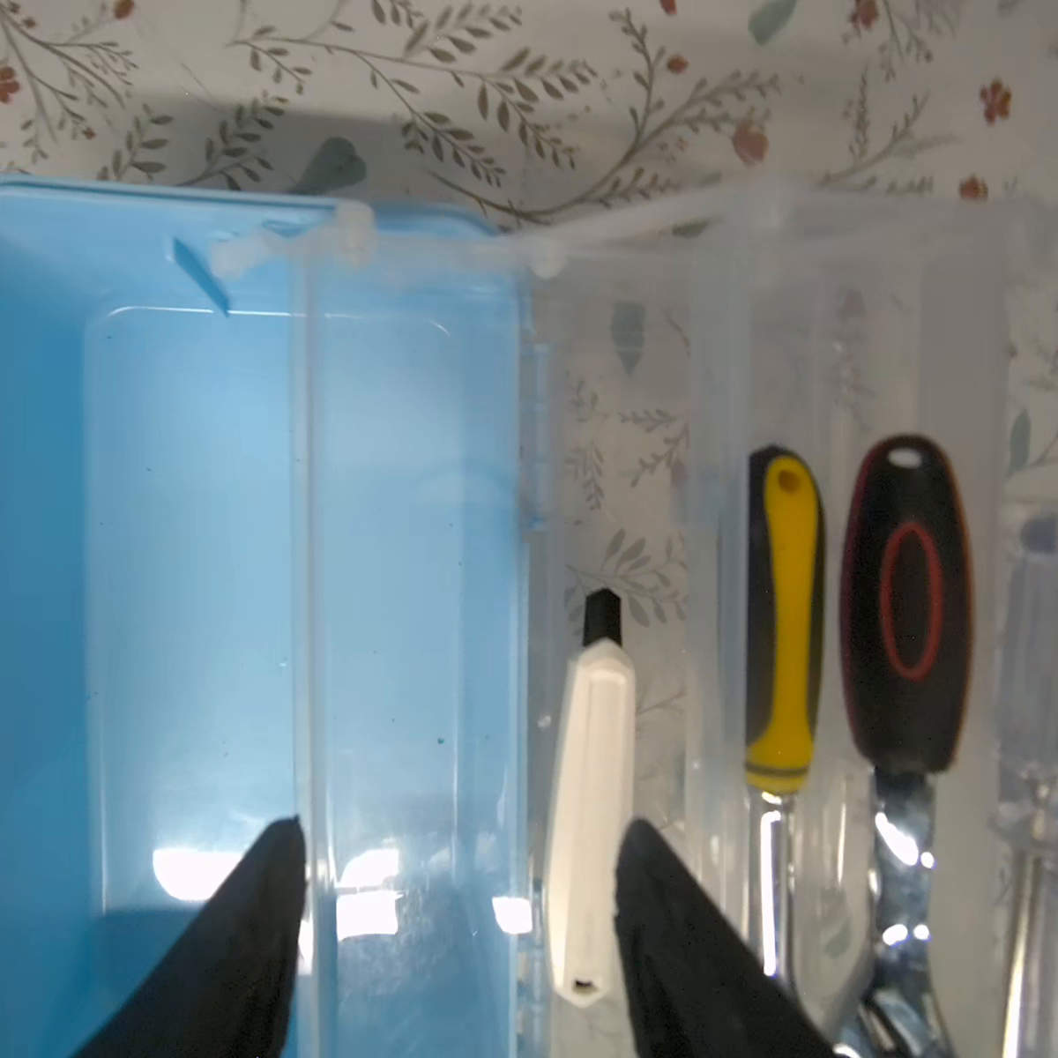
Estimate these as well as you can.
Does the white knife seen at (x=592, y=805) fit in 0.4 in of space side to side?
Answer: Nope.
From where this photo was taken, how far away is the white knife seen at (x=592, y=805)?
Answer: The camera is 157 mm from the white knife seen at (x=592, y=805).
